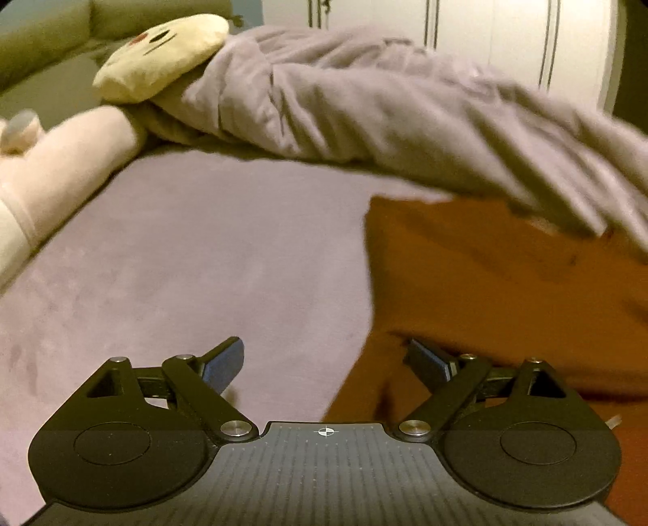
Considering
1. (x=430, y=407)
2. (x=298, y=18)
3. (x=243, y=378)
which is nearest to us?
(x=430, y=407)

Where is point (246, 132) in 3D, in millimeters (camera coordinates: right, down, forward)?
(-118, -207, 411)

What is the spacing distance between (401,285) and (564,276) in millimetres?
172

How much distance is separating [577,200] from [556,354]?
0.23 metres

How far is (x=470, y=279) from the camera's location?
227mm

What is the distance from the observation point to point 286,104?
0.38 m

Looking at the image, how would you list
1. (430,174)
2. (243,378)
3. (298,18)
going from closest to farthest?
1. (243,378)
2. (430,174)
3. (298,18)

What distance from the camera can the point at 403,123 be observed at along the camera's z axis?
1.107 feet

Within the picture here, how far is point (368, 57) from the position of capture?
54.7 cm

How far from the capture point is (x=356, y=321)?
0.723ft

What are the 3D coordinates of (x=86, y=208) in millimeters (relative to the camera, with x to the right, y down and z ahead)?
(-367, -98, 357)

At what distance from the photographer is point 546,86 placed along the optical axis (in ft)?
4.29

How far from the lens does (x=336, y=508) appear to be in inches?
1.62

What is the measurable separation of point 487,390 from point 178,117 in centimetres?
58.3

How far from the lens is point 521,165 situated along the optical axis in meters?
0.29

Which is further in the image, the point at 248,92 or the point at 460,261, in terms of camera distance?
the point at 248,92

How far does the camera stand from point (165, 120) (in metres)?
0.47

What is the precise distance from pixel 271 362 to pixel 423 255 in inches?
5.78

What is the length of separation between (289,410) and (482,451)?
139 mm

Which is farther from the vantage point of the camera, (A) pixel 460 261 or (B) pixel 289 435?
(A) pixel 460 261

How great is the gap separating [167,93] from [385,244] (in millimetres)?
472

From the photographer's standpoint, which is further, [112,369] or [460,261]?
[460,261]

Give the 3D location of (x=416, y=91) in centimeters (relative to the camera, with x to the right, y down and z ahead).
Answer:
(11.6, -23.4, 33.6)
